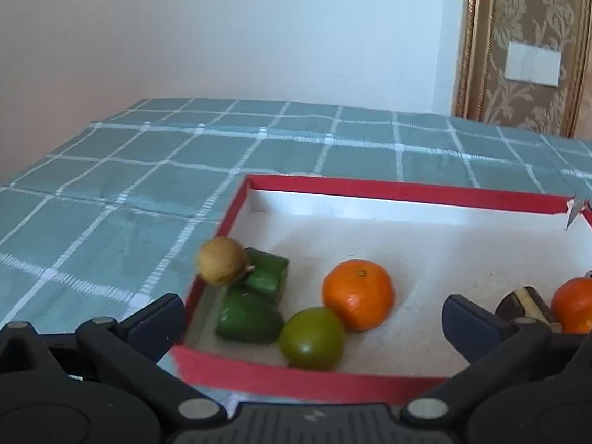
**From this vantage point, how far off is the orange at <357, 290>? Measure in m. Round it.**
0.21 metres

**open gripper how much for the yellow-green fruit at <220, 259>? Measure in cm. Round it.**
3 centimetres

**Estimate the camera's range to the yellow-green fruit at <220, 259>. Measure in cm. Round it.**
21 centimetres

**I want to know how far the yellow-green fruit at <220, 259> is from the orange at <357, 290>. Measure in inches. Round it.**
3 inches

